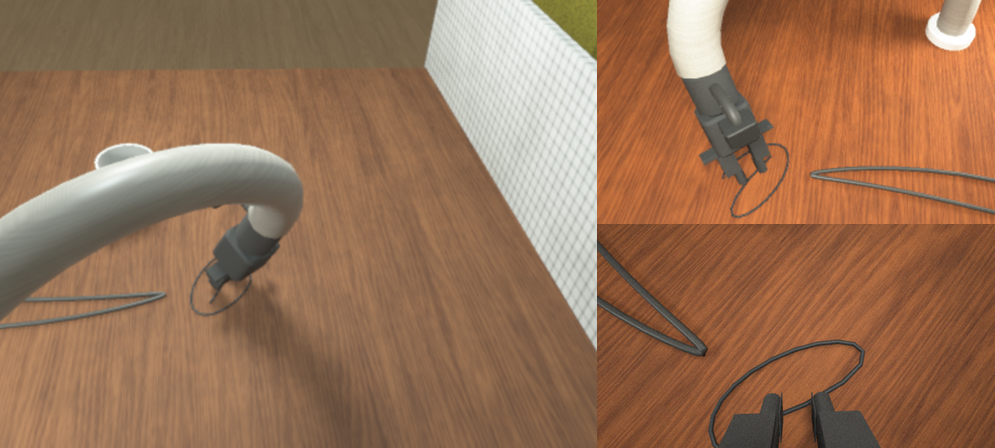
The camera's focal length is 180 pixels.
Operator: Looking at this photo, what's the depth of the spot at (994,253)?
Robot: about 15.3 cm
Operator: The spot at (716,372) is how far from the camera?
Robot: about 14.9 cm
Operator: How far into the scene is the spot at (783,367), counting from the camera?
Robot: about 14.6 cm
Operator: Work out how far the spot at (700,256) is from the camera's viewpoint.
Robot: about 17.7 cm
